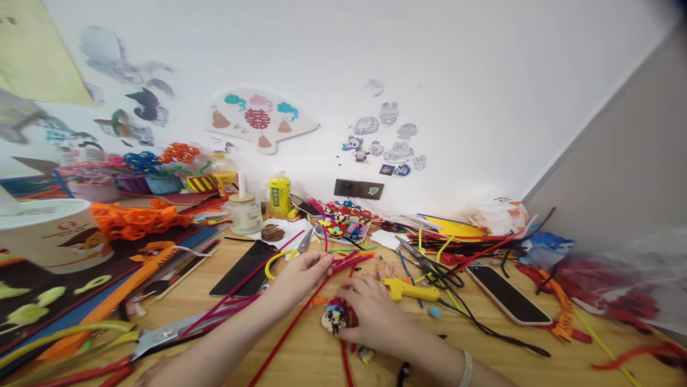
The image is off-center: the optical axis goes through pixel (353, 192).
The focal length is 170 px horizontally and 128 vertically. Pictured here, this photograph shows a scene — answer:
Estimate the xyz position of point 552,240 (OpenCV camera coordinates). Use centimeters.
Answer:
(54.1, 17.4, 46.5)

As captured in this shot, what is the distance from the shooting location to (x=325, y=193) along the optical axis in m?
0.63

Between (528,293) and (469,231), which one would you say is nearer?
(528,293)

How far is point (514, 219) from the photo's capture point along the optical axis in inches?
22.20

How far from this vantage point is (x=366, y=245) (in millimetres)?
470

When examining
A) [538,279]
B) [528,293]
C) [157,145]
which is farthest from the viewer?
[157,145]

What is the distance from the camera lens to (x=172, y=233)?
39.1 cm

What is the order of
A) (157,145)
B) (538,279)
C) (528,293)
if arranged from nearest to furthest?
(528,293) → (538,279) → (157,145)

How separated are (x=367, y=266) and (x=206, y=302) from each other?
29.5cm

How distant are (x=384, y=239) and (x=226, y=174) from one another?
0.57 metres

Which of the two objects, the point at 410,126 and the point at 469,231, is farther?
the point at 469,231

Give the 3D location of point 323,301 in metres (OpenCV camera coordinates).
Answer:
(-0.054, 0.255, 0.303)

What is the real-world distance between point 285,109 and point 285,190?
0.987 ft

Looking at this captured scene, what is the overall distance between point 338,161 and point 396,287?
0.47 meters

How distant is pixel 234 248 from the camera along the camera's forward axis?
1.327 feet

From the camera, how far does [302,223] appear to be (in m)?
0.51

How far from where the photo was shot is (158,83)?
1.438ft

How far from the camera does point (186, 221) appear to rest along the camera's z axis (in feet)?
1.34

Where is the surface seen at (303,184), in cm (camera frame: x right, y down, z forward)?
(-18.0, -3.7, 61.5)

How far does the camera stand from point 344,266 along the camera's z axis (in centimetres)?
38.8

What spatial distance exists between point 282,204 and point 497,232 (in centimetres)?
70.1

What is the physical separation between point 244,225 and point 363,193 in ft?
1.24

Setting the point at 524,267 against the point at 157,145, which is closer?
the point at 524,267
